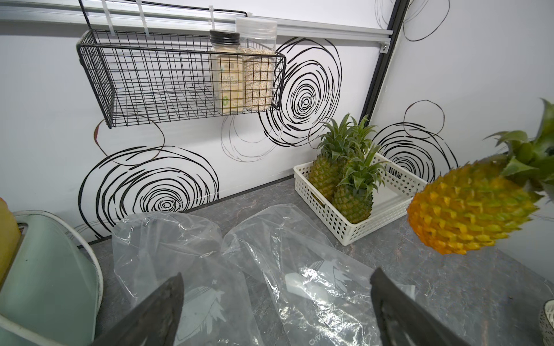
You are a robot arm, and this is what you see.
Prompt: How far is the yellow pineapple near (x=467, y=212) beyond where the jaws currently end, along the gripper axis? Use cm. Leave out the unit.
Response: 13.2

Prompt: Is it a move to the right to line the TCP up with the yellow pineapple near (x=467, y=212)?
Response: Yes

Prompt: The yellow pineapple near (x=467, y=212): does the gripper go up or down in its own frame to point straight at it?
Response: down

